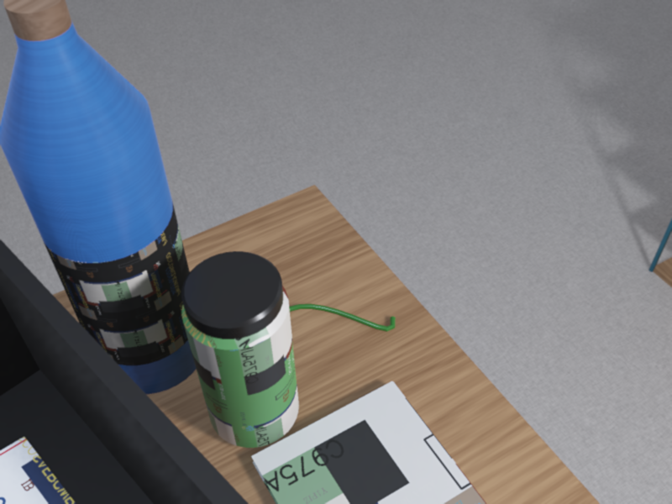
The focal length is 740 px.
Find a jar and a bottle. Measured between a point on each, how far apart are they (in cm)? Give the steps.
Jar: pixel (242, 346), depth: about 45.2 cm
Bottle: pixel (97, 194), depth: about 42.9 cm
Difference across the image: about 12.2 cm
Depth difference = 45.2 - 42.9 = 2.3 cm
Total distance = sqrt(difference across the image^2 + depth difference^2) = sqrt(12.2^2 + 2.3^2) = 12.4 cm
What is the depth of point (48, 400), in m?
0.576
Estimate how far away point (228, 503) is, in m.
0.343
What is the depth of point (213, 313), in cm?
44.5
